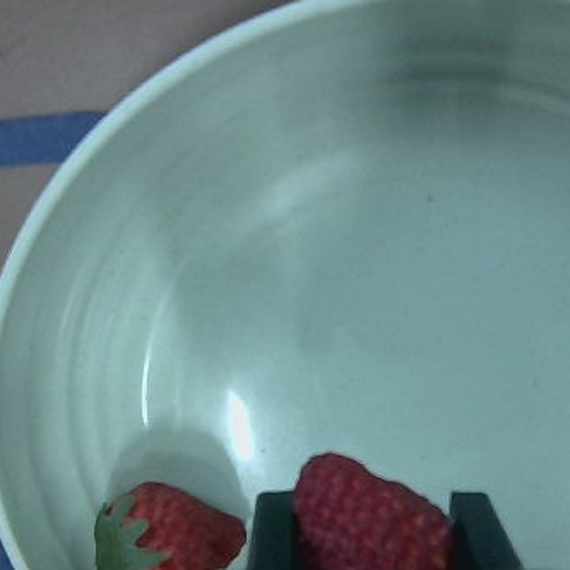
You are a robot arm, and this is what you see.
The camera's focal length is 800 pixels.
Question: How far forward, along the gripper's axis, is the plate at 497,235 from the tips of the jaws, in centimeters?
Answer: Roughly 2.7 cm ahead of the tips.

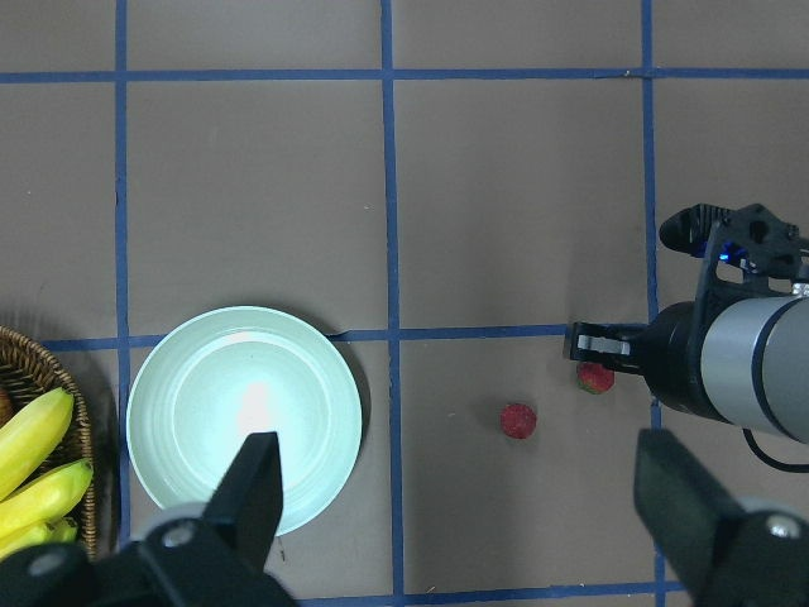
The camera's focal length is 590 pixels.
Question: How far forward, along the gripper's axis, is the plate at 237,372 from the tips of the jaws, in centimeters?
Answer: Roughly 33.9 cm ahead of the tips.

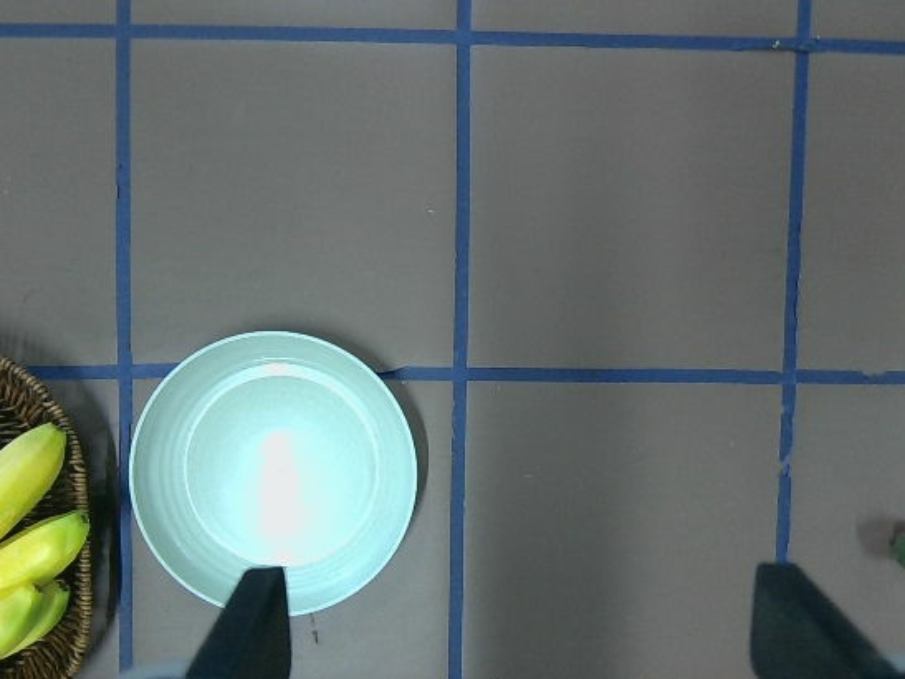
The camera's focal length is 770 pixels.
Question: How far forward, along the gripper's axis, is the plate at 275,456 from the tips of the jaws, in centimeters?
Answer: Roughly 37.3 cm ahead of the tips.

